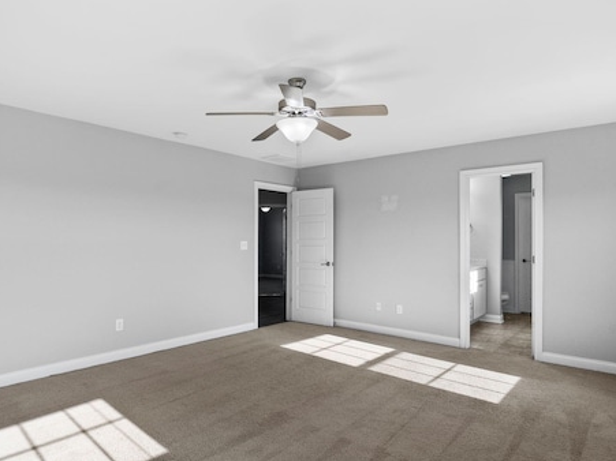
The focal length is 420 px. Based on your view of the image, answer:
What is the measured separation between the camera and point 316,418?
9.97 ft

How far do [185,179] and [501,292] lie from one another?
5515 millimetres

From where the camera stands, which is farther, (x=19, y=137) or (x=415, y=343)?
(x=415, y=343)

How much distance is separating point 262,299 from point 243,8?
740 cm

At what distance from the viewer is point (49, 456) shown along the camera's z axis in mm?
2492

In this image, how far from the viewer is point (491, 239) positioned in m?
6.93

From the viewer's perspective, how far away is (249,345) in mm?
5073

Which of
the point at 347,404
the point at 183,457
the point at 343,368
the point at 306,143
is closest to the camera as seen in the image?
the point at 183,457

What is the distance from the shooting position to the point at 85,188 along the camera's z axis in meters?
4.26

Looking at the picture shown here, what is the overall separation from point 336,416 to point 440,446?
2.48 ft

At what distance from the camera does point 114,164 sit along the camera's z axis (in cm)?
449

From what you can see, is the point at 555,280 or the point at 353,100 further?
the point at 555,280

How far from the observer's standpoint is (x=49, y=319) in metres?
3.96

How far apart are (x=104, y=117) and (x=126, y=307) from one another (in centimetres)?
201

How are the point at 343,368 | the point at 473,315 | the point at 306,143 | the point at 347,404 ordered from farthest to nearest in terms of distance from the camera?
the point at 473,315 > the point at 306,143 > the point at 343,368 > the point at 347,404

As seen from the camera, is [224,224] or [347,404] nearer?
[347,404]

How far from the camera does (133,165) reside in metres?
4.66

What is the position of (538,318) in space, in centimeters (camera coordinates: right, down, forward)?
(249, 95, 455)

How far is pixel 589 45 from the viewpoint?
2597 millimetres

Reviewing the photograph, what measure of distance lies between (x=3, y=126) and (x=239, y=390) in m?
3.14

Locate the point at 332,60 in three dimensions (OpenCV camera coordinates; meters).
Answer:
(0.16, -1.12, 2.78)

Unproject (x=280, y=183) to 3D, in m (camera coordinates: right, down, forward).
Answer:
(-0.43, -0.73, 6.56)

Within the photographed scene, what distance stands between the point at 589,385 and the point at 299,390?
260 cm
